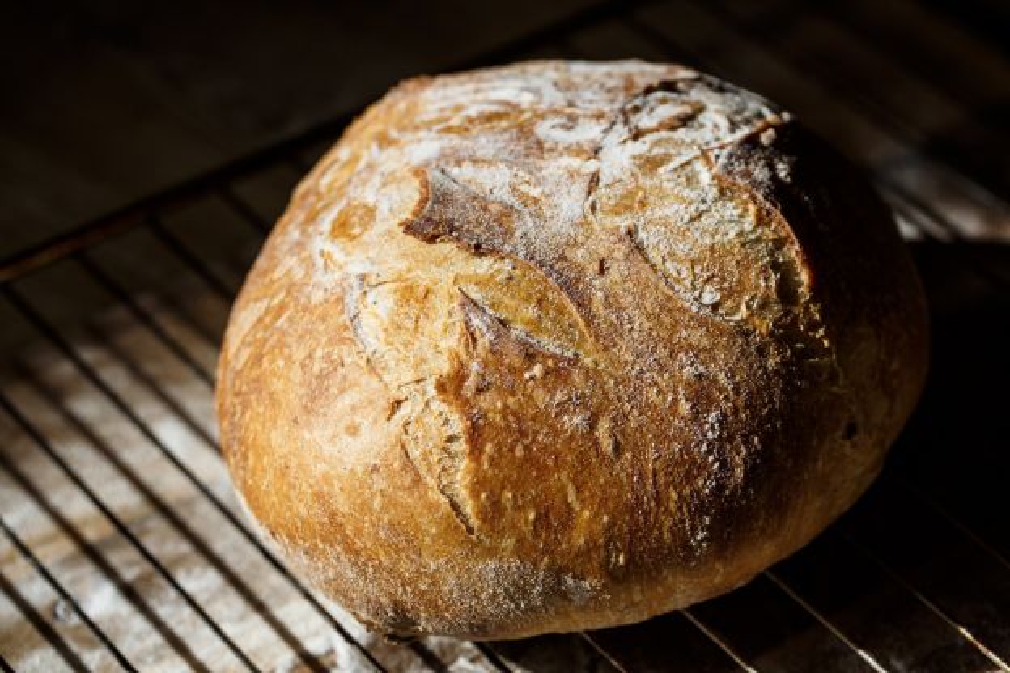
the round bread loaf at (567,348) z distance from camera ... 57.7 centimeters
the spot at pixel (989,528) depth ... 64.7 centimeters
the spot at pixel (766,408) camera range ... 57.7 centimeters
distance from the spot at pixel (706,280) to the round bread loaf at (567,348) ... 4.6 centimeters
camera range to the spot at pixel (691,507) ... 57.2 centimeters
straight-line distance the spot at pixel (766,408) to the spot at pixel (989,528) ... 11.6 centimeters
